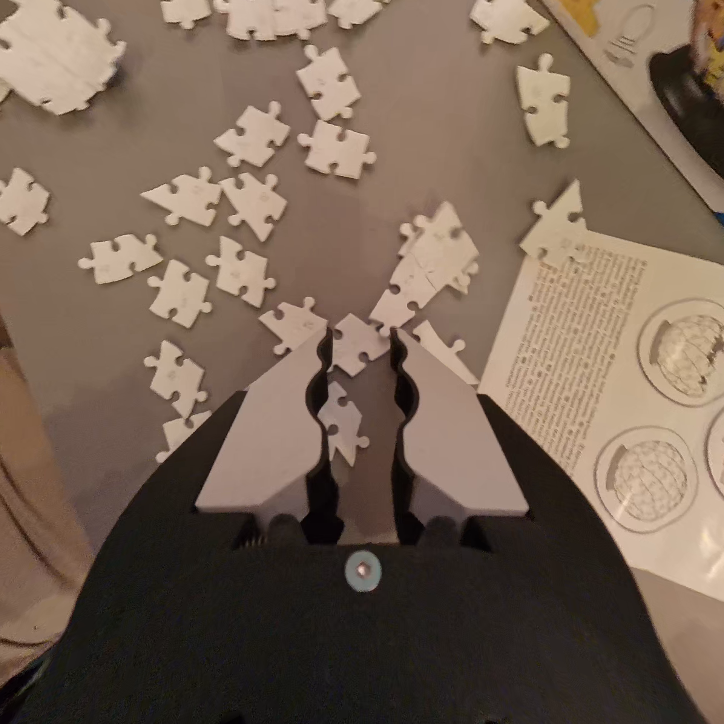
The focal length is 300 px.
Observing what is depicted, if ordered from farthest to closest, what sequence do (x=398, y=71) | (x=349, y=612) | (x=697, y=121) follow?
(x=398, y=71) > (x=697, y=121) > (x=349, y=612)

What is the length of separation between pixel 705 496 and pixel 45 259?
0.370 m

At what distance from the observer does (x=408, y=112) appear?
0.531 ft

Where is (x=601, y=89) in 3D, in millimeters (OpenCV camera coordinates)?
(121, -138, 154)

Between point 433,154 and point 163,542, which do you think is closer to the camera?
point 163,542

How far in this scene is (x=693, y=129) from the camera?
0.136m

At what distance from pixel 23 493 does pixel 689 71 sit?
0.440 meters

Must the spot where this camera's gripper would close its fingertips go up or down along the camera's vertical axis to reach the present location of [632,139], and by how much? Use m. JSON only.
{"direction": "up", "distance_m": 0.097}

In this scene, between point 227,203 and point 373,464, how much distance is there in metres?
0.163

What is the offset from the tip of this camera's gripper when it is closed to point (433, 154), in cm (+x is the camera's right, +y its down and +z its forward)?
(3.7, -9.5, 0.8)

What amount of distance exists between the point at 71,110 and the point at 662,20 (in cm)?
28.9

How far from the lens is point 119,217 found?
172mm

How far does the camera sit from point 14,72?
0.555 ft

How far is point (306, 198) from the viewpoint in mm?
165

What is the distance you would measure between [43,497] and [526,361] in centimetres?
32.9

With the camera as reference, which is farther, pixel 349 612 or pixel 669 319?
pixel 669 319

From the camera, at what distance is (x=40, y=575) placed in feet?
0.704

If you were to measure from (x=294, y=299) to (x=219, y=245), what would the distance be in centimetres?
5.3

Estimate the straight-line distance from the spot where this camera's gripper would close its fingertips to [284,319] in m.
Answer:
0.044

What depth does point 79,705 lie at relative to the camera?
0.122 feet

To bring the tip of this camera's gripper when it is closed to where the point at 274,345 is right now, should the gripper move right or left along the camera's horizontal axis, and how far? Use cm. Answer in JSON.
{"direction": "left", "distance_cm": 4.8}

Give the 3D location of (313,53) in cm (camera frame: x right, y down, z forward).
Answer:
(-2.6, -16.5, 16.2)

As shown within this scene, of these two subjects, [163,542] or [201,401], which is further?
[201,401]

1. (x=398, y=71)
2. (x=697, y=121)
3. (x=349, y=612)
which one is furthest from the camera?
(x=398, y=71)

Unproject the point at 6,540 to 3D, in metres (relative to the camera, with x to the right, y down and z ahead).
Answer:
(-0.244, 0.122, 0.208)

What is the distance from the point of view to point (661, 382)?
149 millimetres

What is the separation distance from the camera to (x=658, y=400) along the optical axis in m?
0.149
